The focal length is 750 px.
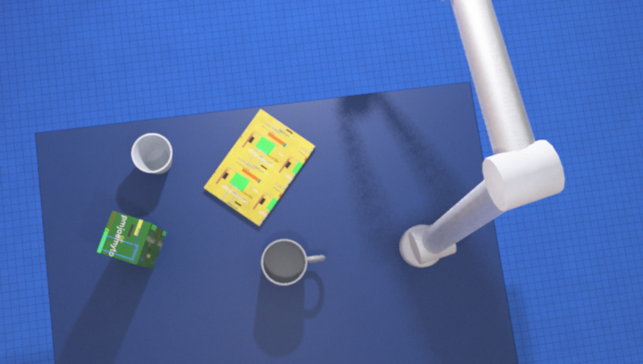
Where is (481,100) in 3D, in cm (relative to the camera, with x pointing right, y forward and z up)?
(18.6, 86.9, 9.5)

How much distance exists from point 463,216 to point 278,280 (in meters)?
0.524

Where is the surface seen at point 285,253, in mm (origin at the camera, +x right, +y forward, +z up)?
(-70, 1454, -139)

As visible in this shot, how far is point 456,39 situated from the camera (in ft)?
7.944

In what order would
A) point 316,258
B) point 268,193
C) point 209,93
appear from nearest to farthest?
1. point 316,258
2. point 268,193
3. point 209,93

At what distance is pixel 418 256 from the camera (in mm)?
1345

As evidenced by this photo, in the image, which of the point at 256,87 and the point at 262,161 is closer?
the point at 262,161

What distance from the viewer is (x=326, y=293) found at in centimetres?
145.1

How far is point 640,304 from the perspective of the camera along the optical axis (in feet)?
7.645

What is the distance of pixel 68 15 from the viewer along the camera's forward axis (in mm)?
2351

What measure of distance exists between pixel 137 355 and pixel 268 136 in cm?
48.6

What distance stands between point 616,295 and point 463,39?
1.688 metres

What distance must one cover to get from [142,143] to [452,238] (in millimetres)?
618

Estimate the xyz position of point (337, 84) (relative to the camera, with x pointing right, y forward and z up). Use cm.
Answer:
(5.2, 237.3, 30.9)

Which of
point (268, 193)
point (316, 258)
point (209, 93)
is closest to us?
point (316, 258)

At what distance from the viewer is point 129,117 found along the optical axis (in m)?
2.314

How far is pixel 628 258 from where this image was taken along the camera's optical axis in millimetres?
2349

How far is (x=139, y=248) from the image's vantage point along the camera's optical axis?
126.1 cm

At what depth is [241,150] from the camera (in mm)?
1471

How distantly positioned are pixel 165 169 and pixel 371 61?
1130mm

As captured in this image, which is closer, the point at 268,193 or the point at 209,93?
the point at 268,193

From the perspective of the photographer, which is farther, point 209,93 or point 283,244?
point 209,93

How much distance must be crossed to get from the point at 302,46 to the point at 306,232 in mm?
1060
